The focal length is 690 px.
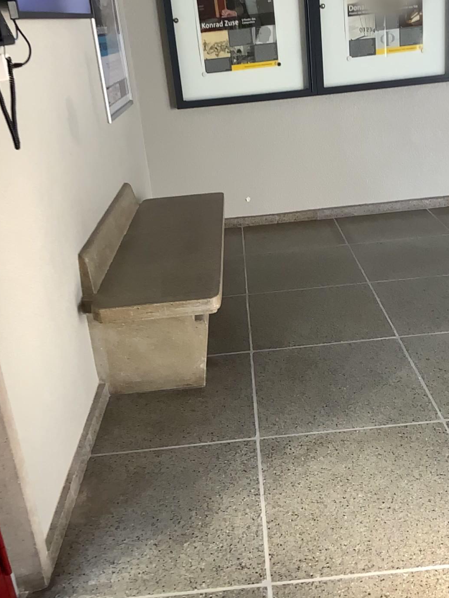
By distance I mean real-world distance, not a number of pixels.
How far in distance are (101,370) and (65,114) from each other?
1058 mm

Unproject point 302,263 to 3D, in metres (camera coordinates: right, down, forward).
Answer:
(0.47, -0.21, 4.14)

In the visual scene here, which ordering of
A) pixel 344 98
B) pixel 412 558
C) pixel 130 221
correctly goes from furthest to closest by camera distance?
1. pixel 344 98
2. pixel 130 221
3. pixel 412 558

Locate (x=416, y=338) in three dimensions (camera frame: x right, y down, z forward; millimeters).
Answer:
(869, 179, 3110)

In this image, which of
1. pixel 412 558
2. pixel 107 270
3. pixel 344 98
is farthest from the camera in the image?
pixel 344 98

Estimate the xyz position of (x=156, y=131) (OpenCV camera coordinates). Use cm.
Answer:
(-47, -117, 483)

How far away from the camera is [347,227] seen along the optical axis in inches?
185

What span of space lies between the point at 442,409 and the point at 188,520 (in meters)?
1.04

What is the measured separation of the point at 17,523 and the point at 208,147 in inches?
135

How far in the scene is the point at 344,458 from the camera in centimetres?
236

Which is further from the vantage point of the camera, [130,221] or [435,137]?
[435,137]

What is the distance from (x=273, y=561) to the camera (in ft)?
6.39

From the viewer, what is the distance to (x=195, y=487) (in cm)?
231

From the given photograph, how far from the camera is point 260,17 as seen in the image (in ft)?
14.8

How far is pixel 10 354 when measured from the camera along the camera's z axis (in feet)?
6.37

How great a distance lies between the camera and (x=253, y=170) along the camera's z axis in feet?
16.1

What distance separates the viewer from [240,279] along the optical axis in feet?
13.0

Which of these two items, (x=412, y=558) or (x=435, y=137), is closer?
(x=412, y=558)

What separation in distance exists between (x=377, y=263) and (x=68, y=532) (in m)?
2.48

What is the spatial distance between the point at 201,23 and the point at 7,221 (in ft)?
9.91

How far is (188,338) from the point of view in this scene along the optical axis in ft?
9.30

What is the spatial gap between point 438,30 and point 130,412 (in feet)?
11.0

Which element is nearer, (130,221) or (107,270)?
(107,270)
